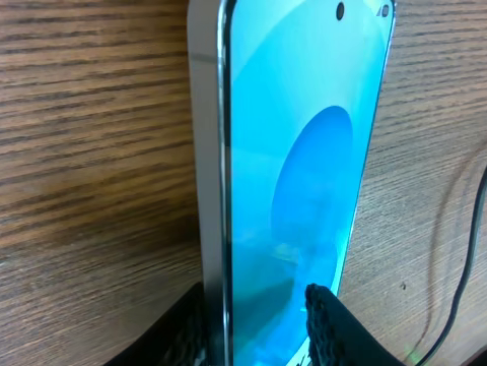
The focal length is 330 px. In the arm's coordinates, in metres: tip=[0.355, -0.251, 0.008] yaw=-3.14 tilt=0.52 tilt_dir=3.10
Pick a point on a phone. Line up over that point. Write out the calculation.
Phone: at (289, 55)
Spot straight below the gripper: (263, 300)
Error right in the picture ≈ 0.007 m
Error up in the picture ≈ 0.066 m
Picture right, in the arm's axes = (cos(yaw), sin(yaw)) = (cos(-3.14), sin(-3.14)) = (-1.000, -0.002)
Picture up, in the arm's axes = (-sin(yaw), cos(yaw)) = (0.002, -1.000)
Move = error right * picture right + error up * picture up = 0.007 * (-1.000, -0.002) + 0.066 * (0.002, -1.000) = (-0.007, -0.066) m
Goal = tip + move = (0.355, -0.251) + (-0.007, -0.066) = (0.348, -0.317) m
Length of the move = sqrt((-0.007)^2 + (-0.066)^2) = 0.066 m
Lined up before the move (within 0.02 m)? 0.066 >= 0.02, so no
